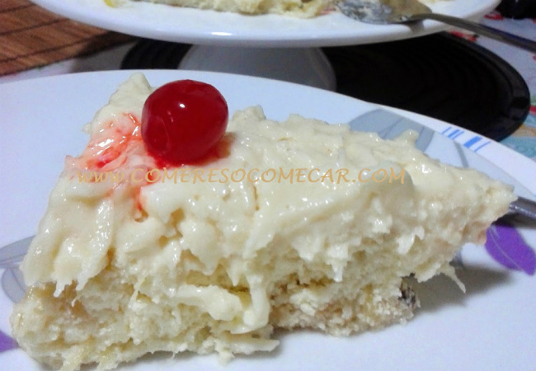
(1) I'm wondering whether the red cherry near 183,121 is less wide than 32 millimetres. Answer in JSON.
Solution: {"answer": true}
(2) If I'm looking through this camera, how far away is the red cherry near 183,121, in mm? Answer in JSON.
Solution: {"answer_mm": 195}
